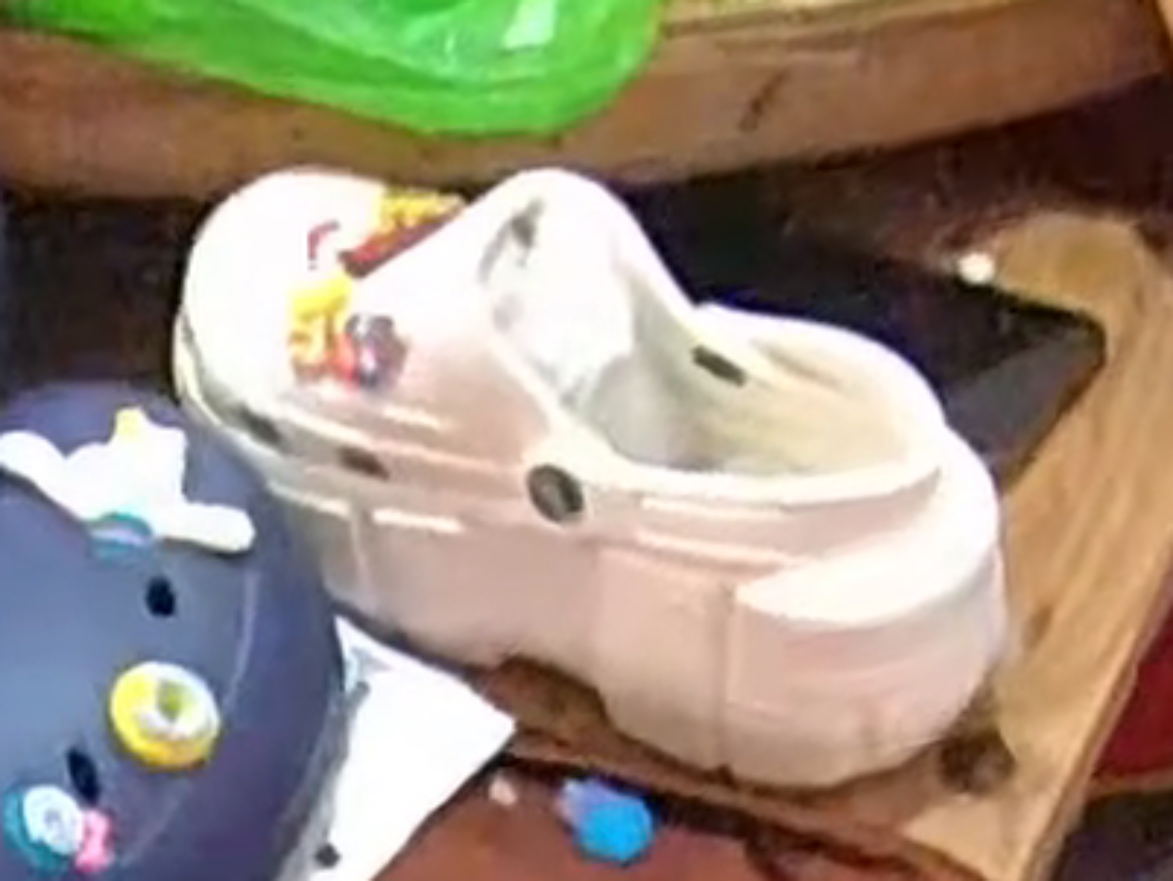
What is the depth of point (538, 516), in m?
0.54
